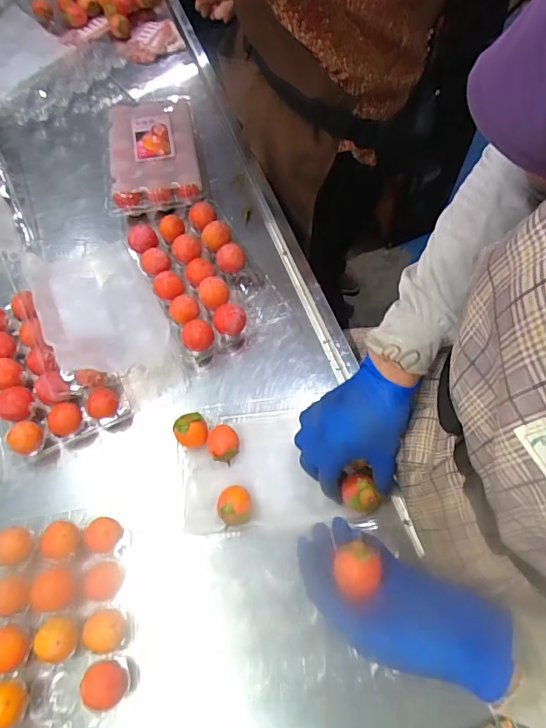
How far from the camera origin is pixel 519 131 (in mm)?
294

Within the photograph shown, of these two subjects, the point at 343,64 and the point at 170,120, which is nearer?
the point at 343,64

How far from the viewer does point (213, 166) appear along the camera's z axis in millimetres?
745

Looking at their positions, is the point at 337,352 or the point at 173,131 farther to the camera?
the point at 173,131

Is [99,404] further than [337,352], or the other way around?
[337,352]

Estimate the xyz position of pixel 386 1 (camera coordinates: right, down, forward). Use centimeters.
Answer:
(12.0, -38.4, 49.7)

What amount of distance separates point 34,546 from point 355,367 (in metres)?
0.398

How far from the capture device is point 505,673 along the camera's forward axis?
0.983 ft

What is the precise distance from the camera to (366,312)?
134.2 cm

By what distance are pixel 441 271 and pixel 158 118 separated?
1.657 feet

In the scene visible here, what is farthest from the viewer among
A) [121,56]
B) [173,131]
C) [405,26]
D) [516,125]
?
[121,56]

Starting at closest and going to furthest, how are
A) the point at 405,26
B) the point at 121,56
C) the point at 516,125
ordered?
the point at 516,125, the point at 405,26, the point at 121,56

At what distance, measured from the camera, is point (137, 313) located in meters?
0.590

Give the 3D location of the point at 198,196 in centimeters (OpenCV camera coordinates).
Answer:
(-10.6, -23.9, 66.8)

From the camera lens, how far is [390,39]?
1.789ft

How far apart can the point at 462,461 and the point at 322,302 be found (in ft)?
0.955

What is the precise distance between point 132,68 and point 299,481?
0.729 meters

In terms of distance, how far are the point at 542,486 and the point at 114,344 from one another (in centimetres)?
46.8

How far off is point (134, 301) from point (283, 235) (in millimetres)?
233

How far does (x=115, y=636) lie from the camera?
0.428 m

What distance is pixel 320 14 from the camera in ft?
1.635

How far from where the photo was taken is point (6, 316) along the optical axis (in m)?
0.564

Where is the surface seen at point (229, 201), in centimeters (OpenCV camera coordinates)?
(-6.3, -23.7, 68.4)
